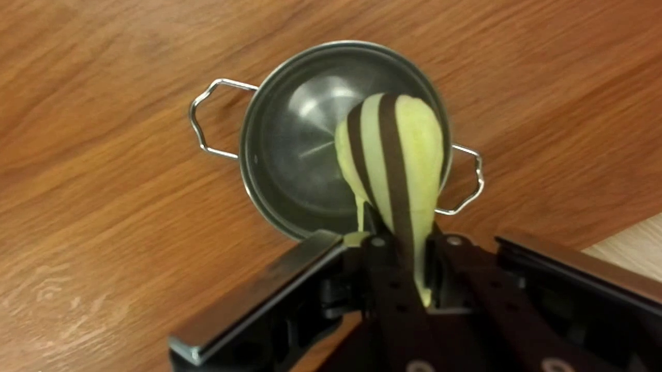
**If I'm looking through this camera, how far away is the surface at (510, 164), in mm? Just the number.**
222

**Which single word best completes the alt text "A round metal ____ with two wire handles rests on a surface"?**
Pot

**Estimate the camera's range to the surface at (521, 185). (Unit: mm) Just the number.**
227

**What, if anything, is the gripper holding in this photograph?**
The gripper is holding a pale yellow object with dark brown stripes.

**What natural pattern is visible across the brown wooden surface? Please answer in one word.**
Grain

